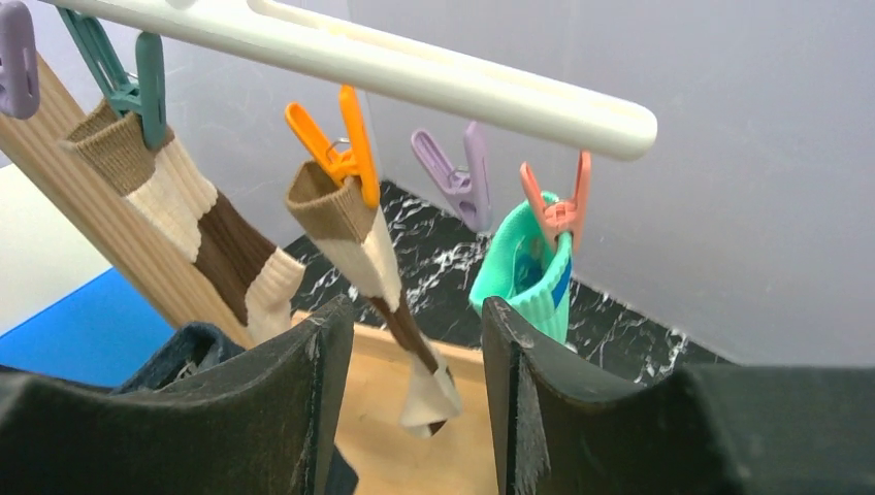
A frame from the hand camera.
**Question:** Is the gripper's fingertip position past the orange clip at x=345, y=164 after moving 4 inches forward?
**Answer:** yes

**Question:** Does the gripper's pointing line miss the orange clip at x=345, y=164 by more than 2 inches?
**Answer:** no

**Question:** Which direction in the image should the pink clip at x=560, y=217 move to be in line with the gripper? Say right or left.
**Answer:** left

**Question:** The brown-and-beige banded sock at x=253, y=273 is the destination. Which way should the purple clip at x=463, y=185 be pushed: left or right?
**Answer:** left

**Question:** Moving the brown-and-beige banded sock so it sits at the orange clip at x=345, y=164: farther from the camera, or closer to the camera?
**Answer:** closer

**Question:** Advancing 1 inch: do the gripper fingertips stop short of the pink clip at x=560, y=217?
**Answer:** yes

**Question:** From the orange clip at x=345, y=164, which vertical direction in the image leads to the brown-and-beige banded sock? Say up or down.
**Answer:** down

